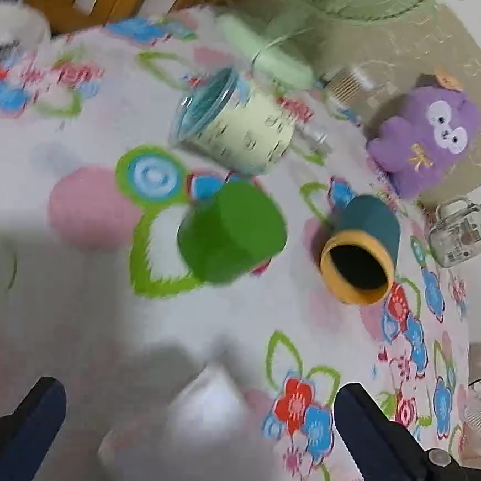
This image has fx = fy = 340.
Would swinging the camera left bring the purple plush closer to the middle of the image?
no
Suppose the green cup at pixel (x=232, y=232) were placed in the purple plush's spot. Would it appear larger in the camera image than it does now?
no
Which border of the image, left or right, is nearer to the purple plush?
right
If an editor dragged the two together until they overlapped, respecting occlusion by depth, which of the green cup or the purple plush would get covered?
the purple plush
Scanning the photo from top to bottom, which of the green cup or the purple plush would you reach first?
the purple plush
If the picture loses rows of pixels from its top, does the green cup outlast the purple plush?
yes
